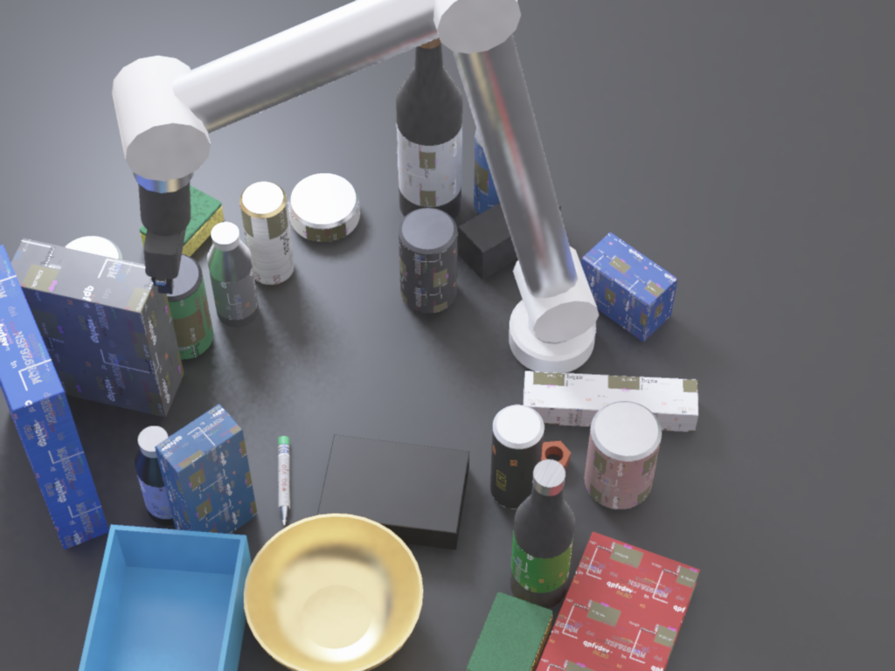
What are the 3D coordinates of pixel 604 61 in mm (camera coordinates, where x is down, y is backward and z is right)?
(-355, -2306, 203)

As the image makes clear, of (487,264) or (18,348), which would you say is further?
(487,264)

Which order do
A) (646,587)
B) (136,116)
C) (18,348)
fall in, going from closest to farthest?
(136,116), (18,348), (646,587)

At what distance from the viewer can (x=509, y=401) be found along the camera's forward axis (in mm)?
2009

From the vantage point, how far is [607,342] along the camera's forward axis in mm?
2055

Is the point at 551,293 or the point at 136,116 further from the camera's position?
the point at 551,293

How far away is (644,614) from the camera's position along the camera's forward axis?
182.4 cm

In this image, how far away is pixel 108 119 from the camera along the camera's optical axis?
7.377 ft

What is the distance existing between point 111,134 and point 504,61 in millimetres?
781

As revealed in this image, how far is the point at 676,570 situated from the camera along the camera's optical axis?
185.3 cm

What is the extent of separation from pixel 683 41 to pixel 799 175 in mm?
259

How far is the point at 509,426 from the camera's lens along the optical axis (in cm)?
183.2

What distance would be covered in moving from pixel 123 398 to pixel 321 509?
27.3 cm

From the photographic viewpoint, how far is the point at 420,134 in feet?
6.600

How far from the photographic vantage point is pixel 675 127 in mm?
2243

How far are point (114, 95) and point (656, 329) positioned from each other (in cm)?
75.0

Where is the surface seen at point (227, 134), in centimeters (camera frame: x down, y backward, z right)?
(-25.3, -223.5, -27.6)
